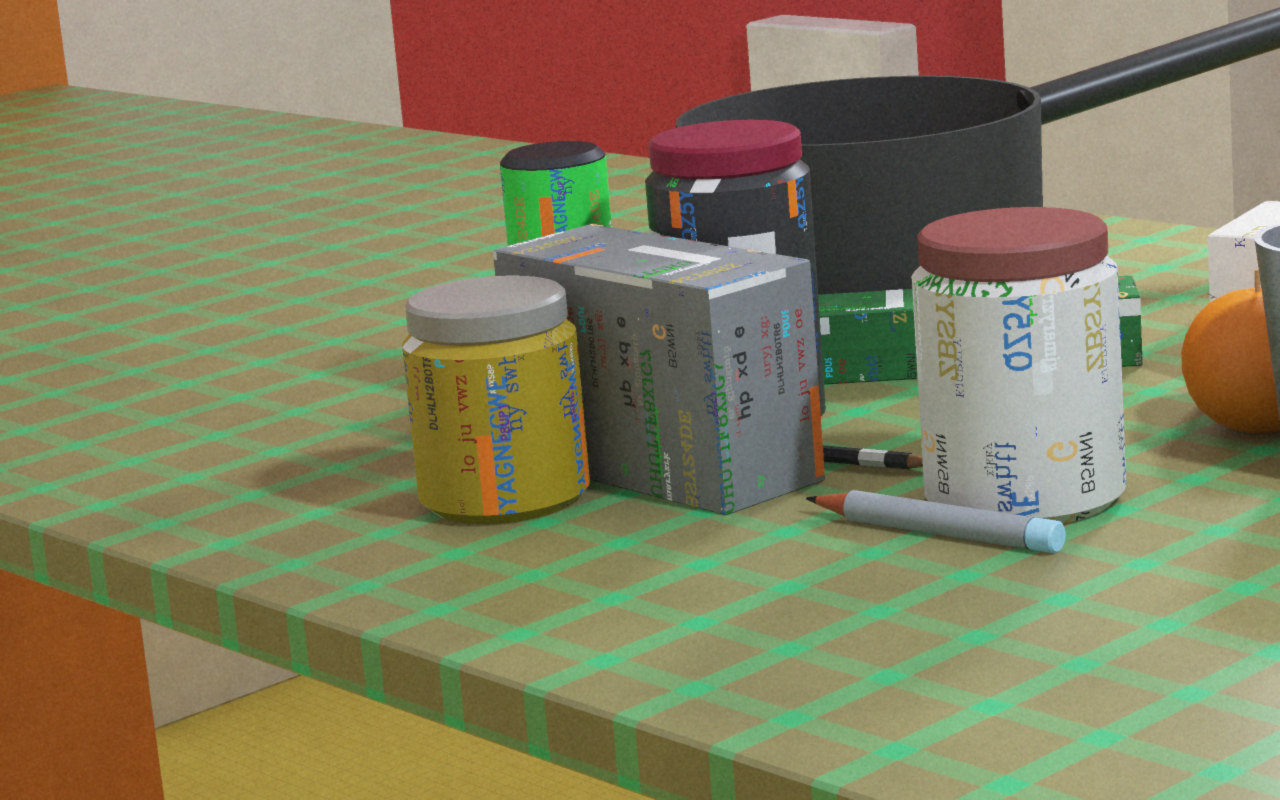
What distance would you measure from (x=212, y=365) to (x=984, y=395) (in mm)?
562

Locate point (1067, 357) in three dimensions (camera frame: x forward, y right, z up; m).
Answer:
(1.263, 0.180, 0.018)

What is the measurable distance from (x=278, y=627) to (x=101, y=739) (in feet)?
5.441

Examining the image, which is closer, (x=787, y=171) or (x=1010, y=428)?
(x=1010, y=428)

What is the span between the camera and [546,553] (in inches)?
51.45

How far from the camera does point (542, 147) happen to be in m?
1.505

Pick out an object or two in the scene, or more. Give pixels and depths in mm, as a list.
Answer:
- box (688, 363): 1331 mm
- marker (946, 520): 1276 mm

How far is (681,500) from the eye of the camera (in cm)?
135.8

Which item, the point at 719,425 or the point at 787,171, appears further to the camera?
the point at 787,171

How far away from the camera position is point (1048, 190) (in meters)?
3.884

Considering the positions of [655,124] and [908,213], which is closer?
[908,213]

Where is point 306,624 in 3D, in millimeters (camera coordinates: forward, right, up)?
(1255, -140, -94)

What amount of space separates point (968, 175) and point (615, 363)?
28.6 cm

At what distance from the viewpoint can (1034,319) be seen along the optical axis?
1.256 m

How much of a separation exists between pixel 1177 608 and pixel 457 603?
0.298 m

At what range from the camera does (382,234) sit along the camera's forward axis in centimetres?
198.1

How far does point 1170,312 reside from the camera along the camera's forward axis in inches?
63.67

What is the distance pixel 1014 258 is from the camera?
125.2 centimetres
